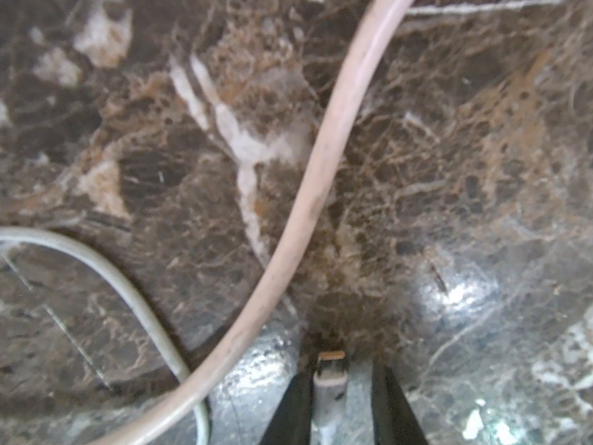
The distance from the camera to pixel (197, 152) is 8.5 centimeters.
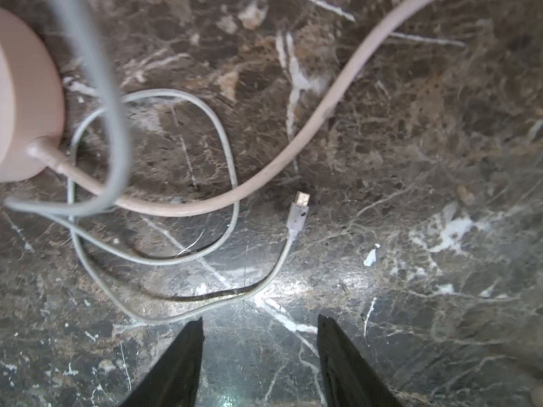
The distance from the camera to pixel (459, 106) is 12.5 centimeters.
